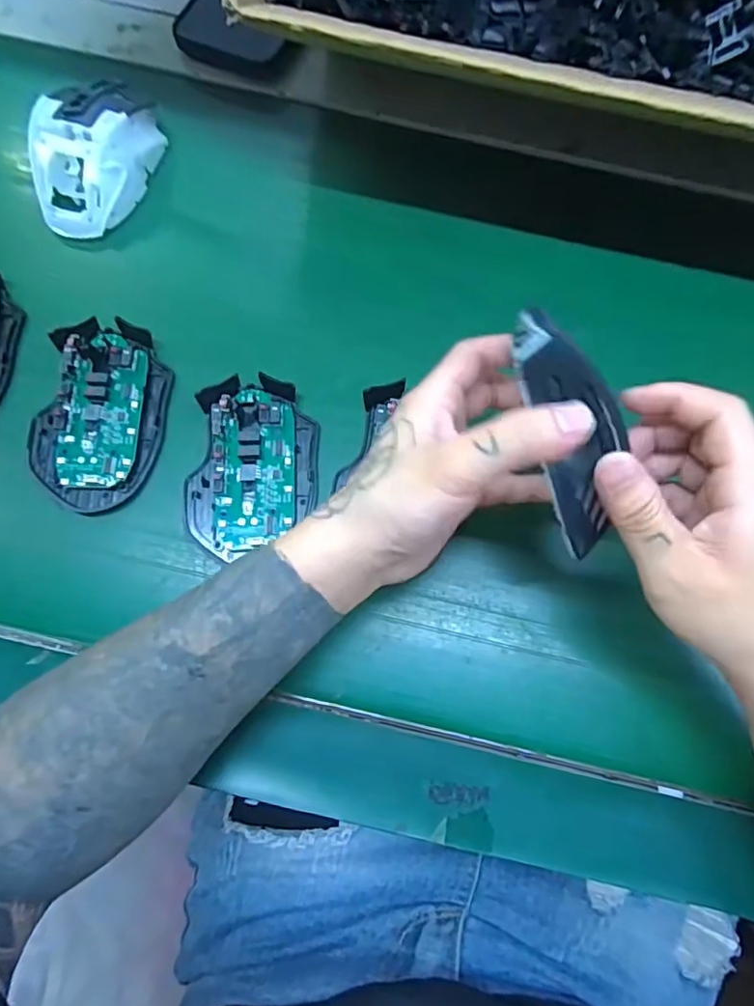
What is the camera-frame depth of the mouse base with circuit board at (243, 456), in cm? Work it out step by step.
Edge pixels: (231, 376), (231, 561)
Physical size parallel to the image plane ≈ 10.9 cm
Size in the image = 561 - 376 = 185 px
Focal length ≈ 550 px
Distance = focal length · physical size / size in the image = 550 · 10.9 / 185 = 32.4 cm
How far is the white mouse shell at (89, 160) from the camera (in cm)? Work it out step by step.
Edge pixels: (97, 82), (97, 239)
Physical size parallel to the image plane ≈ 10.3 cm
Size in the image = 239 - 82 = 157 px
Distance = focal length · physical size / size in the image = 550 · 10.3 / 157 = 36.1 cm
